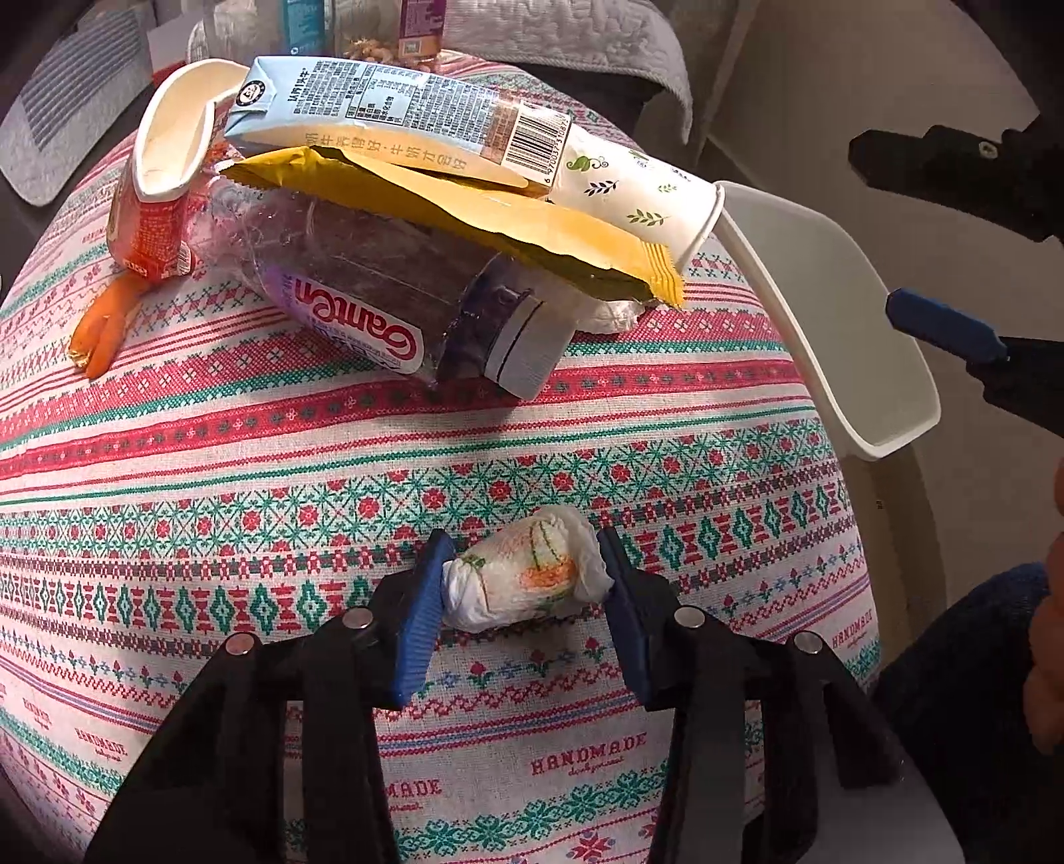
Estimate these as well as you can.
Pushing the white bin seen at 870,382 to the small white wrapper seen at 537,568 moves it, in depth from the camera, closer
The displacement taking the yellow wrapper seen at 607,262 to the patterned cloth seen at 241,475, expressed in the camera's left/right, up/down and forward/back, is 4.7in to the left, 2.1in down and 1.3in forward.
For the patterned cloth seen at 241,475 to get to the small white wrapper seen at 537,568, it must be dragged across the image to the right.
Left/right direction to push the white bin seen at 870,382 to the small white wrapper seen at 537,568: left.
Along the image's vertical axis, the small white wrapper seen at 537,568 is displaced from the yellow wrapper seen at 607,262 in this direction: down.
